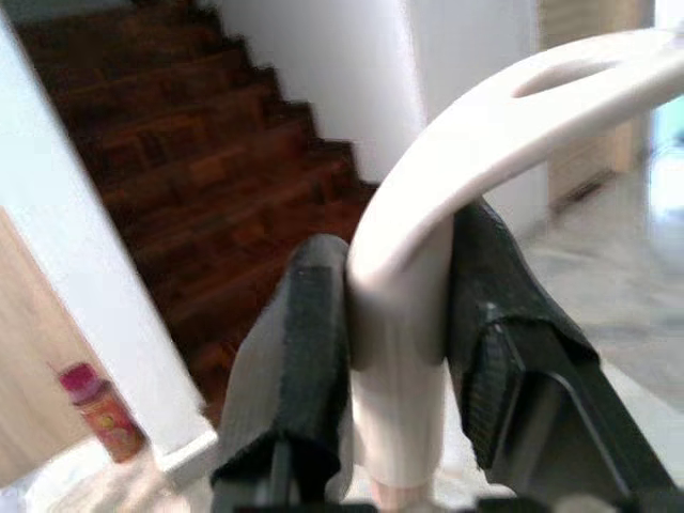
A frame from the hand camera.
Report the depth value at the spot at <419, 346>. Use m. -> 0.079 metres.
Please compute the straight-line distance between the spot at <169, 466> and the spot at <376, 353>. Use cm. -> Close to 115.0 centimetres.
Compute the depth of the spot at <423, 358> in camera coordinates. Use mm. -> Around 82 millimetres.
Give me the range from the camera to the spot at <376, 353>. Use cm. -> Close to 8.1 centimetres.
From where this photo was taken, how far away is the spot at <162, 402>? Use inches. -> Roughly 39.2 inches from the viewpoint.
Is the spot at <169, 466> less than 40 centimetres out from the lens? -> no
